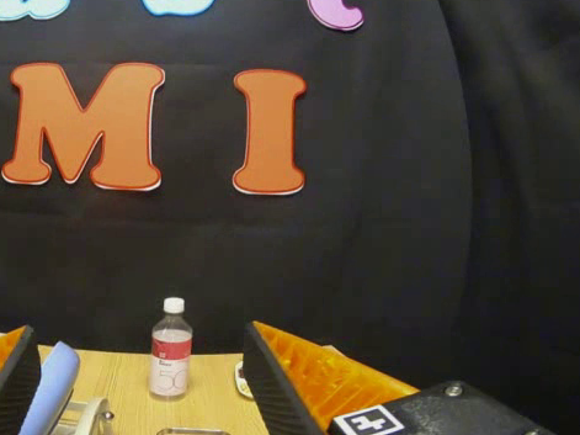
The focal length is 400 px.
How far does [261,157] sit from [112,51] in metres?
0.396

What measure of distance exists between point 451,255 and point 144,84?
31.75 inches

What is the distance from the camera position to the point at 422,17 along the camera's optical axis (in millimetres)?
883

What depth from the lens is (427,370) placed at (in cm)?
90.4

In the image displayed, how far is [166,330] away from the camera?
0.502 metres

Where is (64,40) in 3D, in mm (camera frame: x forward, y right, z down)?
(666, -448, -428)

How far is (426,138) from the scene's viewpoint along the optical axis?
876mm

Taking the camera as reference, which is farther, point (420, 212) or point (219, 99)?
point (420, 212)

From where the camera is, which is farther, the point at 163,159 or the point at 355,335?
the point at 355,335

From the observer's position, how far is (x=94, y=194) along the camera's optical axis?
0.701 meters

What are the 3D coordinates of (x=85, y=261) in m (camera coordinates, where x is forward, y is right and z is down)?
(0.701, -0.384, 0.108)

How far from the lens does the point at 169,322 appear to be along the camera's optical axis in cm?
51.0

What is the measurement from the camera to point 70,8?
2.178ft

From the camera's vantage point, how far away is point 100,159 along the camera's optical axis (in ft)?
2.300

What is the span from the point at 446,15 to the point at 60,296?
3.948 feet

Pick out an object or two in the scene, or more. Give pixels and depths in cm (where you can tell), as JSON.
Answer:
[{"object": "wooden table", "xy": [126, 397], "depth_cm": 49.9}, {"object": "light blue plate", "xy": [48, 409]}, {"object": "water bottle", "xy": [173, 350]}]

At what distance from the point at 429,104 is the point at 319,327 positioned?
60.5 centimetres
